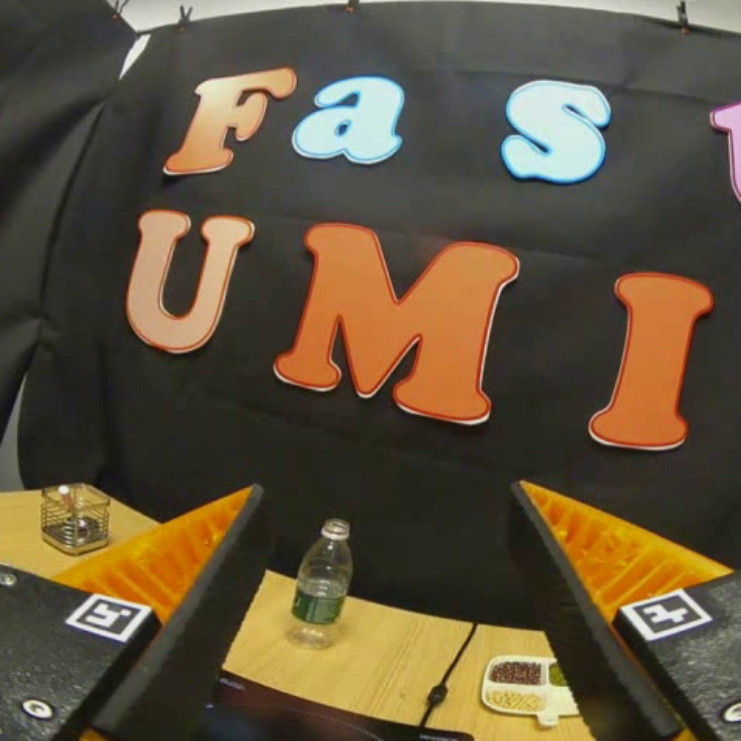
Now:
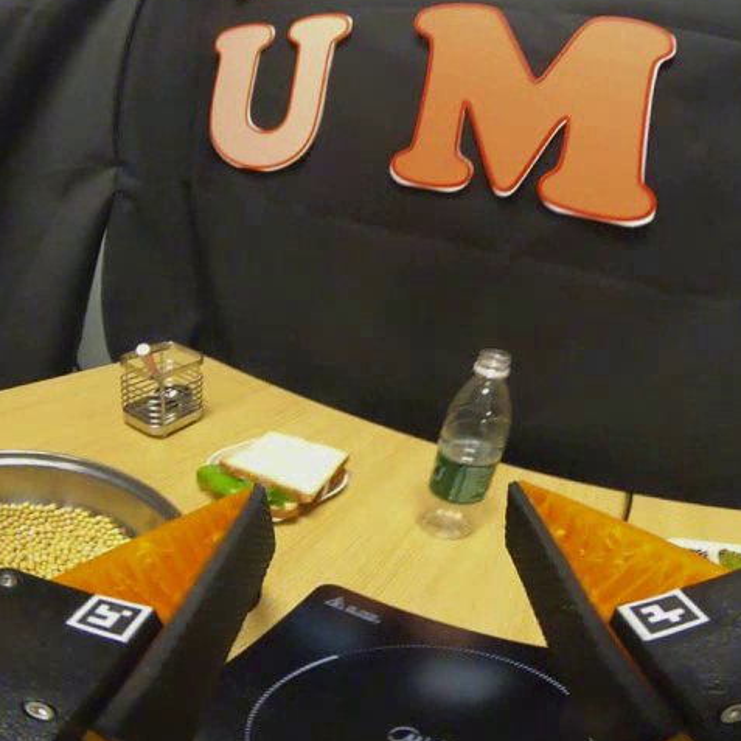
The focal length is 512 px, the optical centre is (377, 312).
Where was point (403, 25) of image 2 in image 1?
[295, 238]
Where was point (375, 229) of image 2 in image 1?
[258, 413]
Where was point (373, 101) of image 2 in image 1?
[265, 303]
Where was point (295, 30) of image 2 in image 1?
[207, 227]
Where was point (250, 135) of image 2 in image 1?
[161, 319]
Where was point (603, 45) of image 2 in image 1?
[456, 269]
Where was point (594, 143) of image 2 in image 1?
[441, 357]
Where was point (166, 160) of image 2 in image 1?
[86, 321]
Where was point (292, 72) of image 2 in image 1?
[201, 267]
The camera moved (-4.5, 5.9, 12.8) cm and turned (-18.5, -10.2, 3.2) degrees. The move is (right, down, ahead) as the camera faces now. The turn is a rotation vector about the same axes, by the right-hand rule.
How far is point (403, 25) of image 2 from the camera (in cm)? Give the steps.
In image 1: (295, 238)
Lens distortion: too large to triangulate
Depth ~ 63.2 cm
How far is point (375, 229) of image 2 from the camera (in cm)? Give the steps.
In image 1: (258, 413)
Lens distortion: too large to triangulate
Depth ~ 70.7 cm
